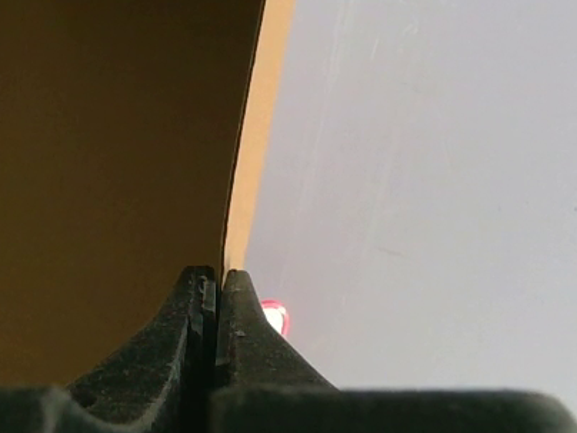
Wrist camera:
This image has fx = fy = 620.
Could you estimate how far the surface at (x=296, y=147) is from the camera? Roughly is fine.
About 0.56 m

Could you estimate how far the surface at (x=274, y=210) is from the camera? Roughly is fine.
About 0.57 m

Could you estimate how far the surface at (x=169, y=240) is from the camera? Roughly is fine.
About 0.20 m

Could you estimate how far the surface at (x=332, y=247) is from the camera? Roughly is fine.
About 0.57 m

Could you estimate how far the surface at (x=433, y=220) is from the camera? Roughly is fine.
About 0.56 m

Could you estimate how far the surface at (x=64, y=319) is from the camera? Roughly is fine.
About 0.20 m

